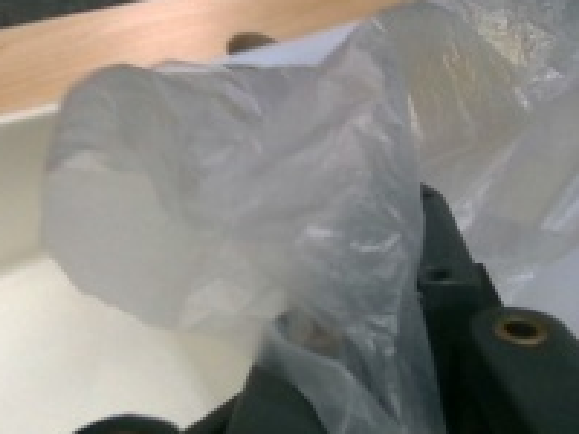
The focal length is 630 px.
The camera sees the point at (143, 30) at a depth of 0.47 meters.
The point at (76, 308) is at a depth of 0.31 meters.
The z-distance from the camera to the point at (18, 368) is 0.28 meters.
Looking through the camera, the point at (508, 134) is about 0.19 meters away.
As far as I can tell, the point at (10, 39) is 0.43 meters from the camera.
From the lens, the point at (18, 39) is about 0.43 meters away.
The estimated depth of the point at (10, 334) from the camera is 0.29 meters.
Taking depth into account, the point at (18, 368) and the point at (508, 134) are 0.23 meters apart.
